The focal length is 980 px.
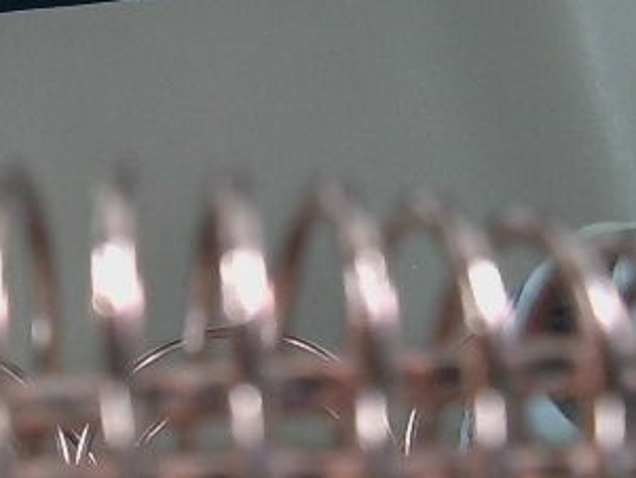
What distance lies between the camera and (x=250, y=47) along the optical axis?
448 millimetres

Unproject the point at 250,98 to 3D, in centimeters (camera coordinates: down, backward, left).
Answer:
(-6.1, -43.7, 3.0)

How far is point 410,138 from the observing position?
16.92 inches

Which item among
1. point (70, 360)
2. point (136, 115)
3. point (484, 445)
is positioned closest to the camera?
point (484, 445)

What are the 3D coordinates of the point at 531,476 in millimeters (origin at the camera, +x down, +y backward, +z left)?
(34, -143, -31)

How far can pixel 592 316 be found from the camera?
163 millimetres

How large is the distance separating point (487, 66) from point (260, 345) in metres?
0.33

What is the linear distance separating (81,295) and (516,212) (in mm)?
181

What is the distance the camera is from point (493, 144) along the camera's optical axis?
1.409 ft

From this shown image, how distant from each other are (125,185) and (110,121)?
0.03 meters

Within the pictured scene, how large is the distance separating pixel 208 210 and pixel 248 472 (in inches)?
11.19

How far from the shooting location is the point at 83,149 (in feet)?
1.39

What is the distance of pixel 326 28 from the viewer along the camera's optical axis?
0.45m

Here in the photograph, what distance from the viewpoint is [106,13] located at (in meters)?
0.46

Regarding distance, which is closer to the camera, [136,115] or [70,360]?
[70,360]

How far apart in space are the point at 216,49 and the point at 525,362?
32.0 cm

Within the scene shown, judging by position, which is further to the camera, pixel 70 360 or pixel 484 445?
pixel 70 360

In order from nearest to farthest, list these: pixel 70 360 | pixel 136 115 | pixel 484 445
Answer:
1. pixel 484 445
2. pixel 70 360
3. pixel 136 115

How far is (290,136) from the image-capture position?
0.43 metres

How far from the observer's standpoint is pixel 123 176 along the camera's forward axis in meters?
0.42

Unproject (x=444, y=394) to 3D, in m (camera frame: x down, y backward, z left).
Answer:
(0.026, -0.163, -0.021)

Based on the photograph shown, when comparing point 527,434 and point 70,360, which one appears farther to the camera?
point 70,360

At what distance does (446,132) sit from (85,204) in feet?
0.51
